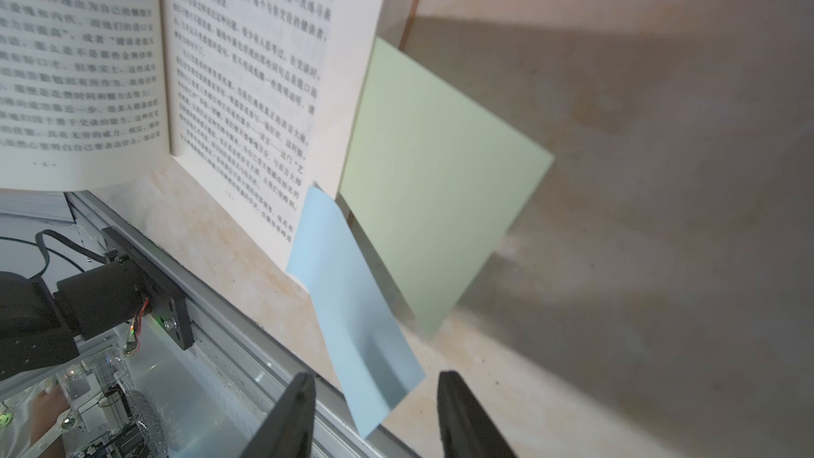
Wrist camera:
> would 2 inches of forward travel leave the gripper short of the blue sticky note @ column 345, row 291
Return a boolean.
False
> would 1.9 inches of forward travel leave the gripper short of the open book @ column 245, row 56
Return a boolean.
True
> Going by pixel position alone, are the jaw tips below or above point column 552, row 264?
Below
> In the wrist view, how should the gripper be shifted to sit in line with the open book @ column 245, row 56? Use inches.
left 2.2, up 3.1
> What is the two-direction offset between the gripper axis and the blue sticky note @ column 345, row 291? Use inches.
left 0.5, up 0.2
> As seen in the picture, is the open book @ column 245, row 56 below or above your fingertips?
Above
